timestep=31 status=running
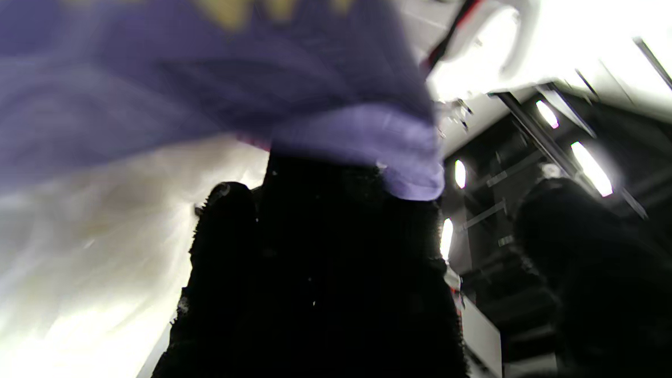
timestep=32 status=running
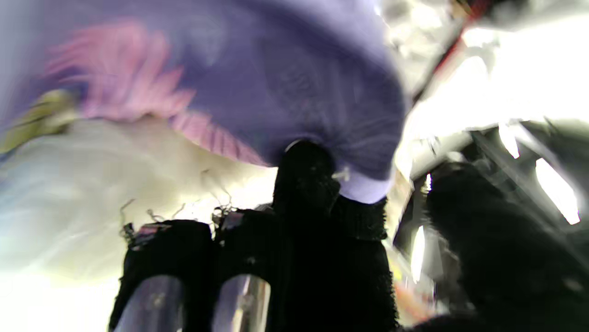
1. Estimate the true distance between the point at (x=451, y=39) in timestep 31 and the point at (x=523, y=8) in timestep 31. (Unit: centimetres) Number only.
6
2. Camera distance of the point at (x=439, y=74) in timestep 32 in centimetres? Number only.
24
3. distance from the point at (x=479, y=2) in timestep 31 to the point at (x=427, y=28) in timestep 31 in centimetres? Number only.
4
